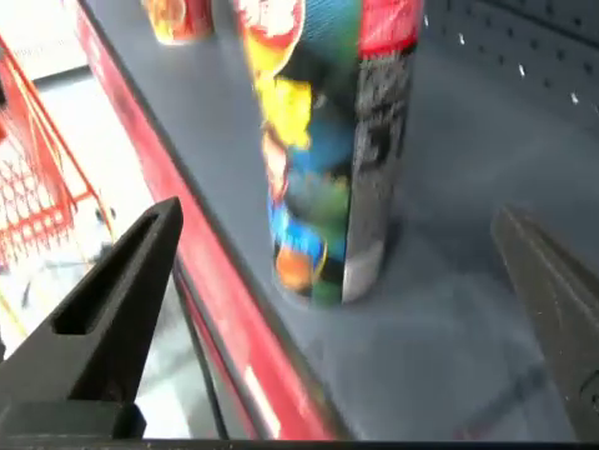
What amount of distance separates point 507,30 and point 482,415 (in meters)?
0.323

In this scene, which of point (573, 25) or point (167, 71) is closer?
point (573, 25)

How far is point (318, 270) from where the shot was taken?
0.686 ft

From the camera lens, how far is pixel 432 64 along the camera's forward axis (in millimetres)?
417

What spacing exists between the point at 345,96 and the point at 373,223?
0.070m

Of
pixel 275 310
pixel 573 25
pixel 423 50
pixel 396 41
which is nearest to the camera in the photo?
pixel 396 41

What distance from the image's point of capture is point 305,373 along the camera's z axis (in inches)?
8.53

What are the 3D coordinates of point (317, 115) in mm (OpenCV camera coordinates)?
(6, -38, 140)

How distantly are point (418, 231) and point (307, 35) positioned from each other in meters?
0.177

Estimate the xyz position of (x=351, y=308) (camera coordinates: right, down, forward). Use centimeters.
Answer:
(3.0, 4.8, 23.5)

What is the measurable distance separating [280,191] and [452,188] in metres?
0.164

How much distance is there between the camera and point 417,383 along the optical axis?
20.5cm

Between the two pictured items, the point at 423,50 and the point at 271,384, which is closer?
the point at 271,384

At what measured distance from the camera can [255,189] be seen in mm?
306

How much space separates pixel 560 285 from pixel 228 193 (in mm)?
248

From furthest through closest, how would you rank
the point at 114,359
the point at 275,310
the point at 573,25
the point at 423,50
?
the point at 423,50 > the point at 573,25 > the point at 275,310 > the point at 114,359

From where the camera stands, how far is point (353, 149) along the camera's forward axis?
0.150 metres

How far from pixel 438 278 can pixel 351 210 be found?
101 millimetres

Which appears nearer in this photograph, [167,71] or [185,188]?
[185,188]

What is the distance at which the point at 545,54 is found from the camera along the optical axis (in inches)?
12.94

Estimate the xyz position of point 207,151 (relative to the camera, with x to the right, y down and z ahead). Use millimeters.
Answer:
(-76, -61, 342)

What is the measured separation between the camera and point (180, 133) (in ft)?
1.191

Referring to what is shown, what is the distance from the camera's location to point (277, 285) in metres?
0.248
